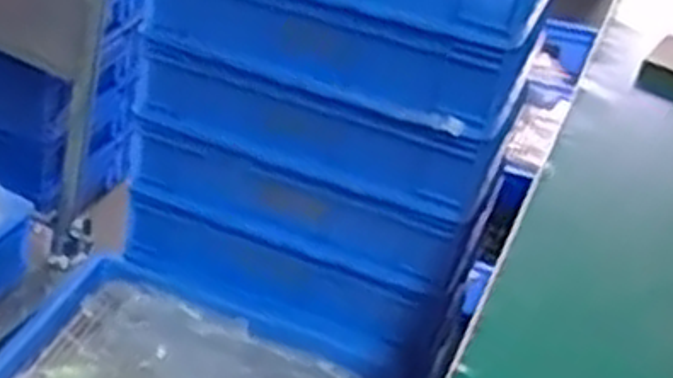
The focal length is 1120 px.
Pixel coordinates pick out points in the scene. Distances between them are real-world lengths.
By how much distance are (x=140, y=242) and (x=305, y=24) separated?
373mm

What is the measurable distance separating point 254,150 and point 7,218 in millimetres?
324

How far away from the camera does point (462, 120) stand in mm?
1136

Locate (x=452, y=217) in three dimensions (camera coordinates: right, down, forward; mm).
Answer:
(121, 29, 1205)

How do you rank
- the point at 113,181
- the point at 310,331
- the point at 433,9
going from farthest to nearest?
the point at 113,181, the point at 310,331, the point at 433,9

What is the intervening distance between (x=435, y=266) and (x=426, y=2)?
1.014 feet

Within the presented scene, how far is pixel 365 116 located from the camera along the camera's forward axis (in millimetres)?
1177

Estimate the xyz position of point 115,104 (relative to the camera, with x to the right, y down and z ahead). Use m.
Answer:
(-0.344, -0.131, 1.720)

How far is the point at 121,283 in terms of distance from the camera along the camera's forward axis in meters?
1.330

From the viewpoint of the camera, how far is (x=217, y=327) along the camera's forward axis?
4.245 feet

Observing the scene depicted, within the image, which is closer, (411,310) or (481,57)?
(481,57)

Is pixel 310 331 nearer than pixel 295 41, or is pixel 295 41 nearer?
pixel 295 41

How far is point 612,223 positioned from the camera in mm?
640

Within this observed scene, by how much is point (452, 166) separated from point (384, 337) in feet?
0.790

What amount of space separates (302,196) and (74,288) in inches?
11.63

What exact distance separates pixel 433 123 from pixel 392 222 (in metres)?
0.138

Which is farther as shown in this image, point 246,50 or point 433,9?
point 246,50

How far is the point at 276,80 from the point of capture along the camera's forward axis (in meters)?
1.201

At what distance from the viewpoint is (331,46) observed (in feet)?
3.763

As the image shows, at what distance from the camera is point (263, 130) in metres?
1.238

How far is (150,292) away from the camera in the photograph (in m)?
1.335

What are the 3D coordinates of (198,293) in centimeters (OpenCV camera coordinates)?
(-16.6, 12.6, 134.7)

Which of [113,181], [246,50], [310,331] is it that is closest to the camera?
[246,50]
